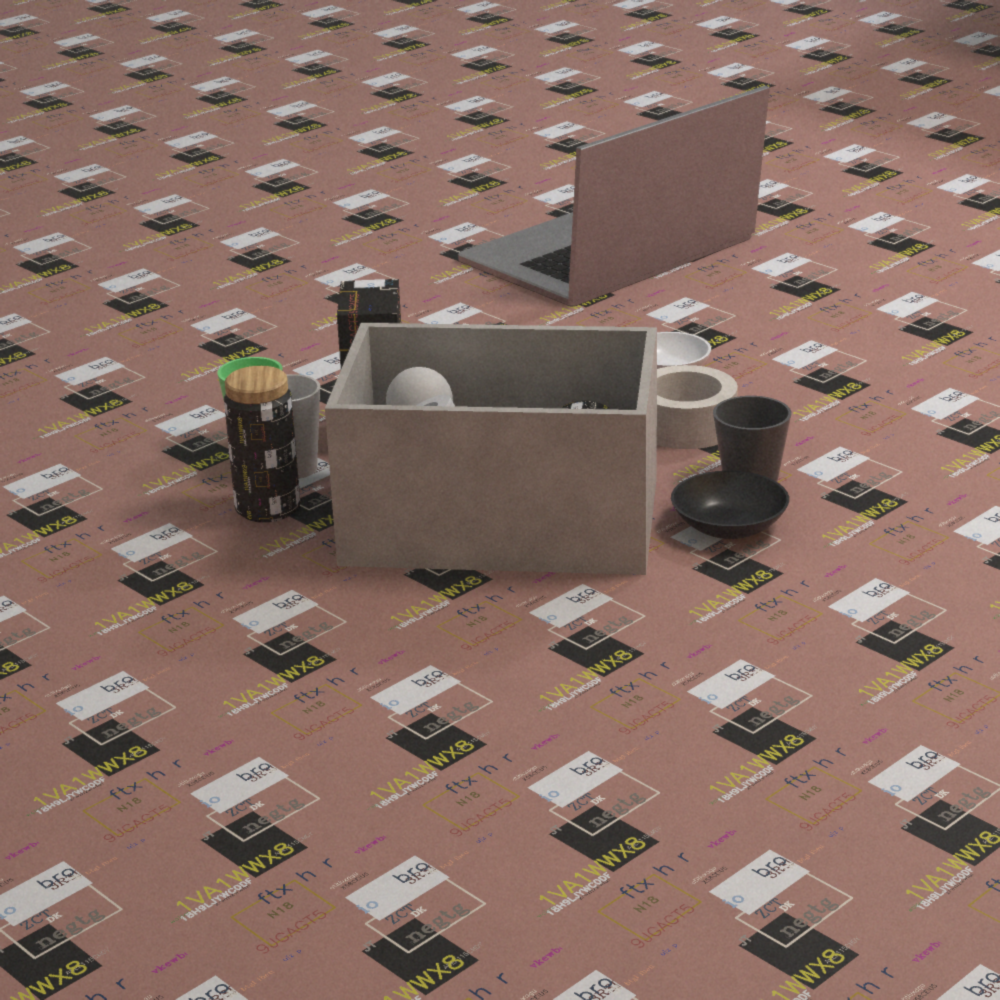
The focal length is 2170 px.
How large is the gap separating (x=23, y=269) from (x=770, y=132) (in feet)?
3.66

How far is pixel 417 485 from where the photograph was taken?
6.756ft

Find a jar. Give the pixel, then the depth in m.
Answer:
(261,444), 2.147 m

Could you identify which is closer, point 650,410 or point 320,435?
point 650,410

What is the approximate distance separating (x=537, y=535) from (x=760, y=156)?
898 millimetres

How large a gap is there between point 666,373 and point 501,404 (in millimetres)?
233

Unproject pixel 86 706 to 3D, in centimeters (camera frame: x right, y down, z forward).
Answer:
(-36.3, 18.1, 190.6)

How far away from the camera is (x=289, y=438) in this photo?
2164mm

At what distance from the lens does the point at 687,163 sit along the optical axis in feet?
8.80

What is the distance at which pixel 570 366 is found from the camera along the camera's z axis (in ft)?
7.20

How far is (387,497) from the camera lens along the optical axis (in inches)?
81.46

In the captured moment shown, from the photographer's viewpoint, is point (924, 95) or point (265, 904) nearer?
point (265, 904)

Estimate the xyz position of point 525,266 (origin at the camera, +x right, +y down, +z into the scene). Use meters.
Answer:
(0.032, -0.295, 2.746)

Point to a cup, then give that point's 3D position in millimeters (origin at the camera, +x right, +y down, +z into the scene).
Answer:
(752, 434), at (253, -66, 2174)

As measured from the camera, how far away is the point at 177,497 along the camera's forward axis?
224.9 centimetres

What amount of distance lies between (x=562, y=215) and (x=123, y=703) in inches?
48.93

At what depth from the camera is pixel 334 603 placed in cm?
204.9

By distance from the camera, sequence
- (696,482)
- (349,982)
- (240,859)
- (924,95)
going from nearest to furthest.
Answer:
(349,982), (240,859), (696,482), (924,95)

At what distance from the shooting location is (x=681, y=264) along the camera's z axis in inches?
108.68
